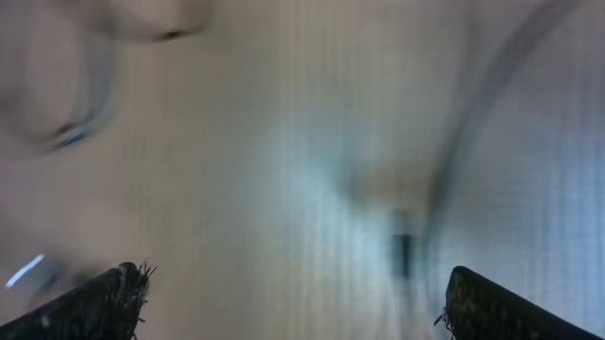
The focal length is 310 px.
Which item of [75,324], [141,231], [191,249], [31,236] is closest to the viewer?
[75,324]

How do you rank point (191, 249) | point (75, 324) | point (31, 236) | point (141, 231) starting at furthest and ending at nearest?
point (31, 236) → point (141, 231) → point (191, 249) → point (75, 324)

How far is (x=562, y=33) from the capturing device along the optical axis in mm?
160

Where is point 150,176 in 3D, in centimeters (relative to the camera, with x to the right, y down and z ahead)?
(-13.3, 0.7, 27.3)

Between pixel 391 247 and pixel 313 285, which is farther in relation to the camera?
pixel 313 285

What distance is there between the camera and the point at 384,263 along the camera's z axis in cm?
20.4

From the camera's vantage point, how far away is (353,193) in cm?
20.7

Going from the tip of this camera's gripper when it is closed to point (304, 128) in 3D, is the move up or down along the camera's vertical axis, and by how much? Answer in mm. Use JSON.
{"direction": "up", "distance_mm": 63}

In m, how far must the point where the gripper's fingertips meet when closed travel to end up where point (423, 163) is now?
0.128

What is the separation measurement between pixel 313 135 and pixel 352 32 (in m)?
0.072

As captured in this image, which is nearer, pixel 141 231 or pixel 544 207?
pixel 544 207

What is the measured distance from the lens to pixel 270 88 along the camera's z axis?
8.78 inches

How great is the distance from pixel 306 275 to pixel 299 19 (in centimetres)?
18.2

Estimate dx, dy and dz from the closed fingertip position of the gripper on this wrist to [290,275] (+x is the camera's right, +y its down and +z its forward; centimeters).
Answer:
(-0.7, 4.5, 13.5)

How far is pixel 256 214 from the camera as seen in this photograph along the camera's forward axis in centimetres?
23.6

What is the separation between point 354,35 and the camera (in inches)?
7.81

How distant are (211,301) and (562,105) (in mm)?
279

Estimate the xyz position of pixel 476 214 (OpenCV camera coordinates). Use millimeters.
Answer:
(105, 28, 181)

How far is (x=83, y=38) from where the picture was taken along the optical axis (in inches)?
11.43

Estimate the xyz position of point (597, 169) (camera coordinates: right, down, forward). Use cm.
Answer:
(15.6, 0.0, 15.9)

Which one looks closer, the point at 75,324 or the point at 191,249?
the point at 75,324

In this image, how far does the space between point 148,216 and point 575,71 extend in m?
0.320

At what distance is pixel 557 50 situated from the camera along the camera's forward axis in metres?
0.161

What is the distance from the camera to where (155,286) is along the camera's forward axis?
0.282 m

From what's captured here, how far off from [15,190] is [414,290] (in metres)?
0.435

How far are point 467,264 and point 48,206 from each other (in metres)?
0.404

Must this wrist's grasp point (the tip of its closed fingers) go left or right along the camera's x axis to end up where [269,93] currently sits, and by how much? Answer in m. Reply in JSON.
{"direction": "left", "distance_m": 0.022}
